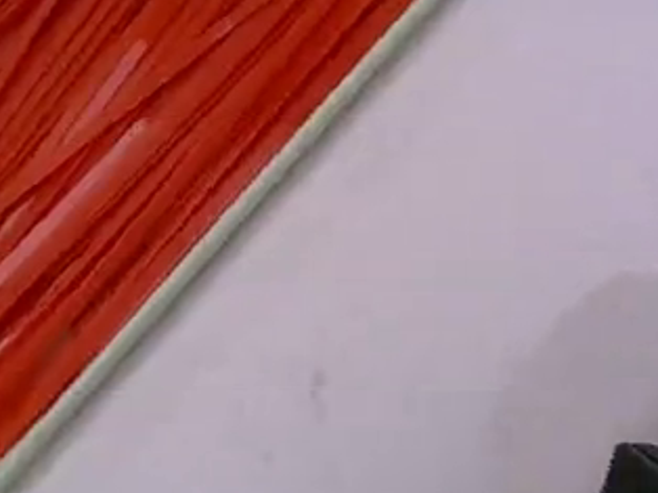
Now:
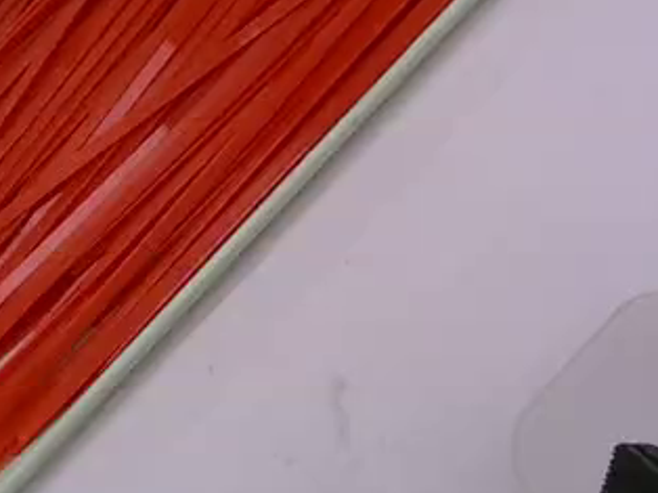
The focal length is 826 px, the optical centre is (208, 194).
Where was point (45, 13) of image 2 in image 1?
[17, 14]
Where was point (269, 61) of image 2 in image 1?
[242, 56]
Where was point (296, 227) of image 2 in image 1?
[273, 221]
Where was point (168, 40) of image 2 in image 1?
[140, 40]
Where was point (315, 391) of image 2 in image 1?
[295, 384]
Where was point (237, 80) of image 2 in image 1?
[211, 76]
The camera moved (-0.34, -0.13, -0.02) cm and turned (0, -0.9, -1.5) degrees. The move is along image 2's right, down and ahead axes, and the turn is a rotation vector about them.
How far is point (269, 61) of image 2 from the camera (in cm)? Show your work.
Match in image 1: (242, 56)
Lens distortion: small
Corrected for the turn = (242, 56) rotated by (0, 0.9, 1.5) degrees = (259, 57)
Parallax in x = 259 - 269 = -10 px
Pixels from centre = 259 - 208 = 51 px
Depth = (focal length * move right - pixels from centre * move ahead) / parallax = (826 * (-0.34) - 51 * (-0.02)) / (-10) = (-280.84 - (-1.02)) / (-10) = -279.82 / (-10) = 28.0 cm
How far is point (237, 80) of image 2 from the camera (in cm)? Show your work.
Match in image 1: (211, 76)
Lens distortion: small
Corrected for the turn = (211, 76) rotated by (0, 0.9, 1.5) degrees = (227, 76)
Parallax in x = 227 - 237 = -10 px
Pixels from centre = 227 - 208 = 19 px
Depth = (focal length * move right - pixels from centre * move ahead) / parallax = (826 * (-0.34) - 19 * (-0.02)) / (-10) = (-280.84 - (-0.38)) / (-10) = -280.46 / (-10) = 28.0 cm
